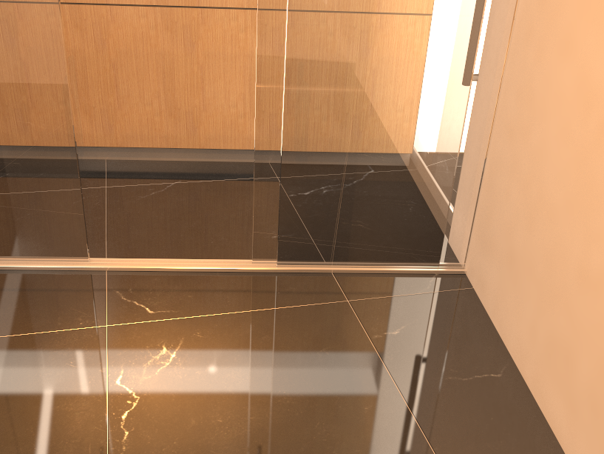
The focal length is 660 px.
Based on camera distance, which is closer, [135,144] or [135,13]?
[135,13]

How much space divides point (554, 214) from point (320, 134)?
3.17 ft

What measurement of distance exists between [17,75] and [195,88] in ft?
4.62

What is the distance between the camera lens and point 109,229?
3251mm

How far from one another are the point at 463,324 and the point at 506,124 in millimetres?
818

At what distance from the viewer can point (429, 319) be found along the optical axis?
2.72 metres

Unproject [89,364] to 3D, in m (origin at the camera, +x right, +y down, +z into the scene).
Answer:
(-0.77, 0.50, 2.35)

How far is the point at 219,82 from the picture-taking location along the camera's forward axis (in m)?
3.82

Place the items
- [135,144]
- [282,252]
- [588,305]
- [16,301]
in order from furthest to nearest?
[135,144] > [282,252] > [16,301] > [588,305]

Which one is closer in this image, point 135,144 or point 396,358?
point 396,358

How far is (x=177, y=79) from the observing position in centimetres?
379

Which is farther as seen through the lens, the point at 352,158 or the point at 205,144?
the point at 205,144

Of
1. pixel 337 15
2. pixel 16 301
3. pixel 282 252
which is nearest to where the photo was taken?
pixel 337 15

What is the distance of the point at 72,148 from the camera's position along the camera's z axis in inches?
105

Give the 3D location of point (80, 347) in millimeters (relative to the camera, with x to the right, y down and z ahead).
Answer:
(-830, 453, 2426)

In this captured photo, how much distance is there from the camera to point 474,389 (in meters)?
2.36

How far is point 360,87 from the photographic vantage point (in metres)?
2.62

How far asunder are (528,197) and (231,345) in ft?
4.03

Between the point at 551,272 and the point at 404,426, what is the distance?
0.71 meters

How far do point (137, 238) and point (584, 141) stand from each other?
205 centimetres

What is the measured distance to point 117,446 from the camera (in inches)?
79.3

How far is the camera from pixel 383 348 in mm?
2533

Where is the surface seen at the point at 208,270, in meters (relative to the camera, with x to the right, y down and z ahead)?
(-0.42, 0.20, 2.95)
